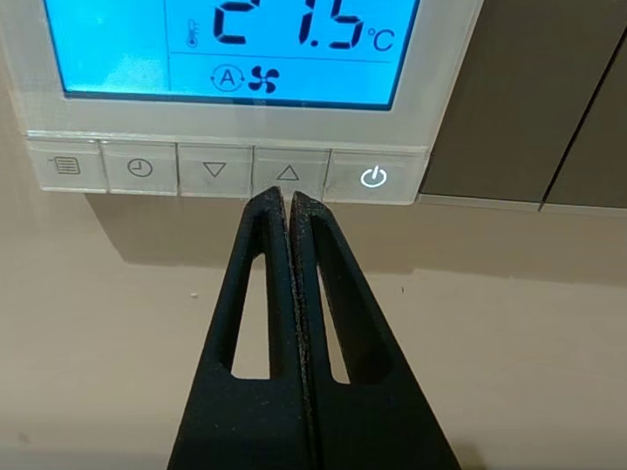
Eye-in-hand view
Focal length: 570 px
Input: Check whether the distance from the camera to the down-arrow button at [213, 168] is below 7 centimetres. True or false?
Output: false
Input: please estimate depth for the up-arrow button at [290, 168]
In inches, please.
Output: 5
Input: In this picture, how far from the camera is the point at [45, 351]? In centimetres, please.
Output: 20
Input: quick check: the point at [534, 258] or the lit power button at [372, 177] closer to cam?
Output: lit power button at [372, 177]
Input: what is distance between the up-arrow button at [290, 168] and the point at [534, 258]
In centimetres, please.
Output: 9
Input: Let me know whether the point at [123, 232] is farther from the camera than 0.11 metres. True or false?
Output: true
